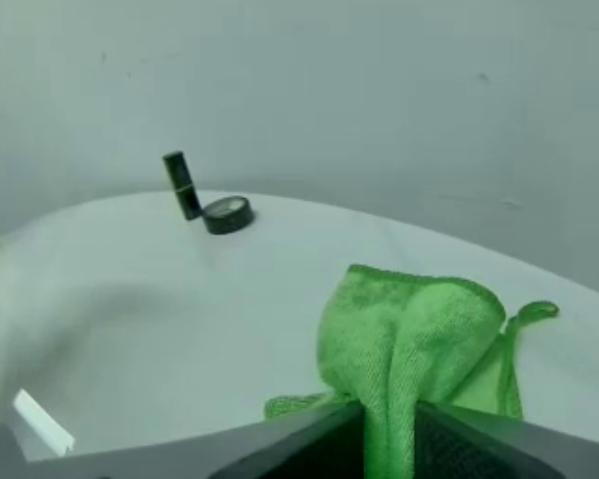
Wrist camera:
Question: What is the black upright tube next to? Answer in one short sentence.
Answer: The black tube is next to a round, dark, flat object.

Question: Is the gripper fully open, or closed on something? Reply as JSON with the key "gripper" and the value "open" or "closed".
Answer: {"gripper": "closed"}

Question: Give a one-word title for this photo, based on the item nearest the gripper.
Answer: Cloth

Question: Please report the distance between the lens and the spot at pixel [155, 256]. I need it in inches.
Answer: Close to 11.2 in.

